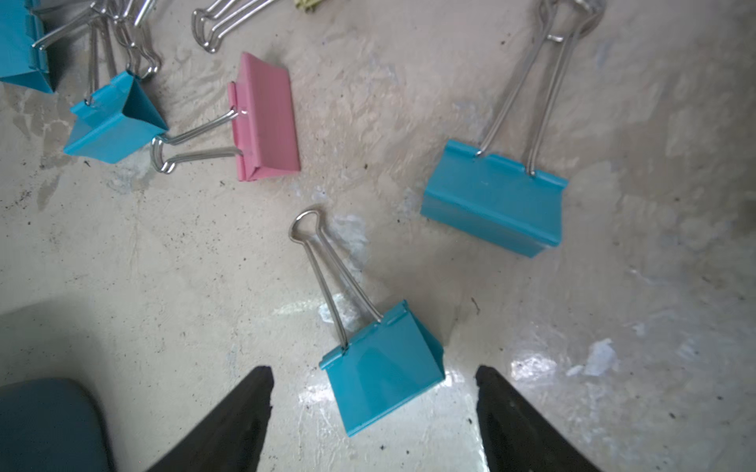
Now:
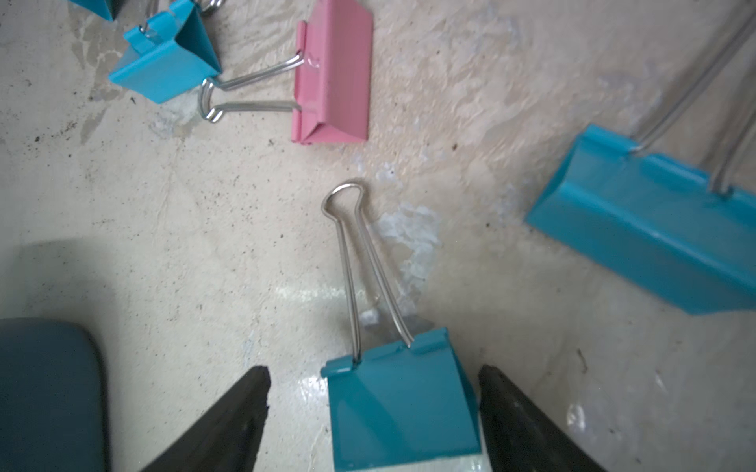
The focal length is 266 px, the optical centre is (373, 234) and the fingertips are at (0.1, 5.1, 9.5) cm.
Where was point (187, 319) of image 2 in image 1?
[173, 347]
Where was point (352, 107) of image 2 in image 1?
[283, 147]
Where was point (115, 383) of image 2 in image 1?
[114, 422]
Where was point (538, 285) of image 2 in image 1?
[439, 258]
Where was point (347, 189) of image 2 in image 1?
[307, 215]
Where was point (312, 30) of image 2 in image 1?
[241, 88]
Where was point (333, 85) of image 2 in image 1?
[261, 135]
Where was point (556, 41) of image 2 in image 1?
[422, 80]
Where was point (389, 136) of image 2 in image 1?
[317, 165]
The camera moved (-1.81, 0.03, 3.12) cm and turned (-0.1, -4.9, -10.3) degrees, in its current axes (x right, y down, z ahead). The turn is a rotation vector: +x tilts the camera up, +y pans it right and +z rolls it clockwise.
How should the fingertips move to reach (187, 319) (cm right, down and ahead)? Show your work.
Same point in image 1: (173, 347)
Lens distortion: small, but non-square pixels can throw off triangulation
Estimated depth ≈ 15.1 cm
Right of the camera ≈ -10.6 cm
Down from the camera ≈ 4.5 cm
Offset = (right, down, depth) - fingertips = (-10.6, 4.5, 15.1) - (0.1, 5.1, 9.5) = (-10.7, -0.6, 5.6) cm
Would closing now pinch that exact spot? no
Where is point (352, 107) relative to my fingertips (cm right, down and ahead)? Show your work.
Same point in image 1: (283, 147)
Lens distortion: small
With the camera's turn undone = (283, 147) rotated by (0.1, 4.9, 10.3) degrees = (324, 136)
Parallax in y = 136 - 107 = 29 px
Pixels from centre = 136 - 234 = -98 px
Depth = (focal length · move down - pixels from centre · move ahead) / parallax = (266 · 0.03 - (-98) · 3.12) / 29 = (7.98 - (-305.76)) / 29 = 313.74 / 29 = 10.8 cm
Right of the camera ≈ -0.8 cm
Down from the camera ≈ -4.8 cm
Offset = (right, down, depth) - fingertips = (-0.8, -4.8, 10.8) - (0.1, 5.1, 9.5) = (-0.9, -9.9, 1.3) cm
Would closing now pinch that exact spot? no
